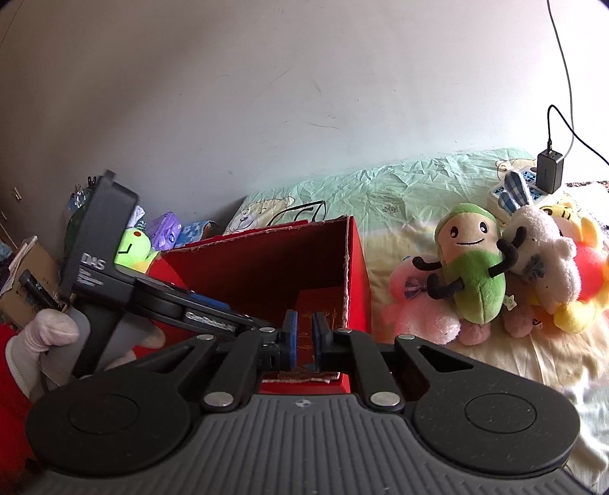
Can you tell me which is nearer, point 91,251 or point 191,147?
point 91,251

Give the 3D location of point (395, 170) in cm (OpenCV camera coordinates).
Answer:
(20.3, -17.2, 60.2)

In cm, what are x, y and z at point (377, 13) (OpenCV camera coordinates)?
(14.3, -46.4, 40.8)

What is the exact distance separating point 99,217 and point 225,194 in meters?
0.647

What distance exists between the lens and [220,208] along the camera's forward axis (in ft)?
2.657

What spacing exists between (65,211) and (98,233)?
4.103 feet

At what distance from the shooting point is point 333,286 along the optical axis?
346 mm

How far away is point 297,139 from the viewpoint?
2.079 feet

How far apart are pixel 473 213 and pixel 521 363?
0.570 ft

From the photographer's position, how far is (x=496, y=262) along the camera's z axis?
225 mm

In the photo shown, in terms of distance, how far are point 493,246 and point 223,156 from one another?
65.1cm

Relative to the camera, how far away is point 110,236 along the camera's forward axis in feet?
0.499

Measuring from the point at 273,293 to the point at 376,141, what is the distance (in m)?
0.422

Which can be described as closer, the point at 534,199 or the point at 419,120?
the point at 534,199

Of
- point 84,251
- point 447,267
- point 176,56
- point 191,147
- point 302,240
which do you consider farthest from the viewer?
point 191,147

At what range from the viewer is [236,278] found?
15.52 inches

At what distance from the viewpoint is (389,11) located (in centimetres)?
40.0

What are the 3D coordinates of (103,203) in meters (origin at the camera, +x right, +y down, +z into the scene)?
(-0.130, -0.028, 0.148)

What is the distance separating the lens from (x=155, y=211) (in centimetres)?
85.9

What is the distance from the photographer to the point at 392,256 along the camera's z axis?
0.411m

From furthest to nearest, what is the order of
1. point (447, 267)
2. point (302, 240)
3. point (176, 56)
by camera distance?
1. point (176, 56)
2. point (302, 240)
3. point (447, 267)

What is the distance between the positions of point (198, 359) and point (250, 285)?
1.087ft

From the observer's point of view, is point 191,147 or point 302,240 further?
point 191,147
